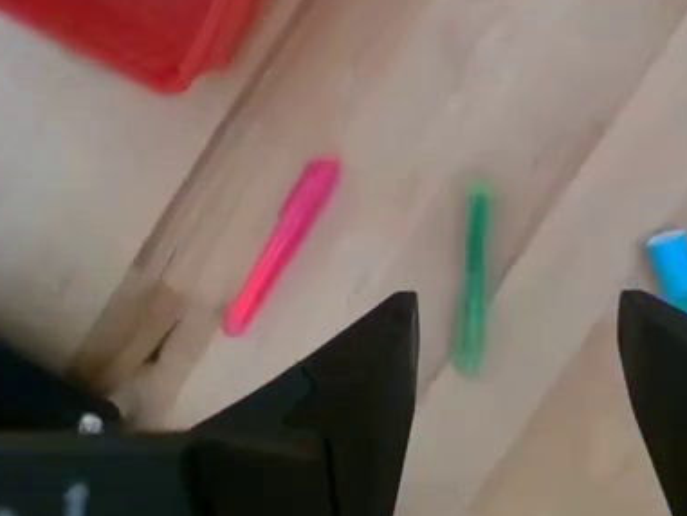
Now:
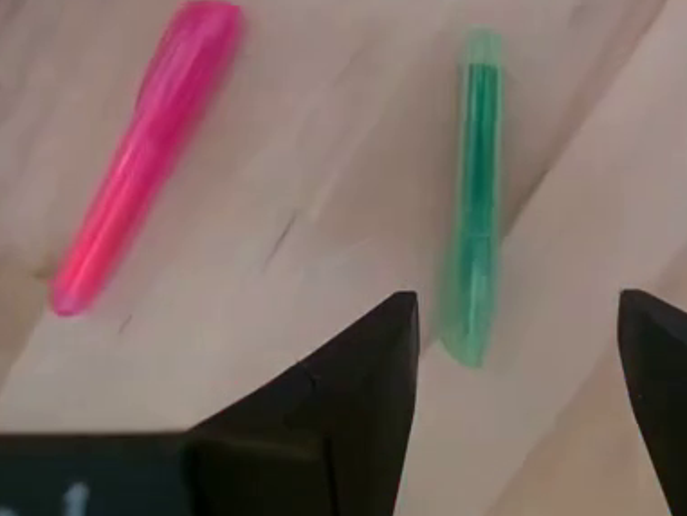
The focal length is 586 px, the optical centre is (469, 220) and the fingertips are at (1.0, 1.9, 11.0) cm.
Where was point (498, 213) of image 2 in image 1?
[489, 280]
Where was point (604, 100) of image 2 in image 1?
[552, 214]
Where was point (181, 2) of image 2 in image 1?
[308, 159]
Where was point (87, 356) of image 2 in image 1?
[238, 363]
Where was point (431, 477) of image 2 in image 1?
[435, 463]
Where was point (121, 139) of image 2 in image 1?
[268, 235]
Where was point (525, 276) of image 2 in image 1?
[505, 320]
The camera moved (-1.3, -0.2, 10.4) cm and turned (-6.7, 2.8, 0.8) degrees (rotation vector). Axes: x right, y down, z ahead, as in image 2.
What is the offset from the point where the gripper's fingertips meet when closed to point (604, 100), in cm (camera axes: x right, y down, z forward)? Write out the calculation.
Match in image 1: (552, 214)
Lens distortion: small
Corrected for the turn = (552, 214) rotated by (6.7, -2.8, -0.8) degrees = (523, 144)
Disparity in x = 523 - 604 = -81 px
Pixels from centre = 523 - 469 = 54 px
Depth = (focal length × move right - pixels from centre × move ahead) / disparity = (586 × (-1.3) - 54 × 10.4) / (-81) = (-761.8 - 561.6) / (-81) = -1323.4 / (-81) = 16.3 cm
Right of the camera = (x - centre x) × depth / focal length = (604 - 469) × 16.3 / 586 = 3.8 cm
Down from the camera = (y - centre y) × depth / focal length = (100 - 220) × 16.3 / 586 = -3.3 cm
From the fingertips = (right, down, depth) - fingertips = (3.8, -3.3, 16.3) - (1.0, 1.9, 11.0) = (2.8, -5.2, 5.3) cm
If I closed now, would that point be between the fingertips? no
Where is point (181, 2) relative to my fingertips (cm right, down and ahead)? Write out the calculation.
Match in image 1: (308, 159)
Lens distortion: small
Corrected for the turn = (308, 159) rotated by (6.7, -2.8, -0.8) degrees = (272, 90)
Disparity in x = 272 - 181 = 91 px
Pixels from centre = 272 - 469 = -197 px
Depth = (focal length × move right - pixels from centre × move ahead) / disparity = (586 × (-1.3) - (-197) × 10.4) / 91 = (-761.8 - (-2048.8)) / 91 = 1287 / 91 = 14.1 cm
Right of the camera = (x - centre x) × depth / focal length = (181 - 469) × 14.1 / 586 = -6.9 cm
Down from the camera = (y - centre y) × depth / focal length = (2 - 220) × 14.1 / 586 = -5.2 cm
From the fingertips = (right, down, depth) - fingertips = (-6.9, -5.2, 14.1) - (1.0, 1.9, 11.0) = (-7.9, -7.1, 3.1) cm
If I closed now, would that point be between the fingertips? no
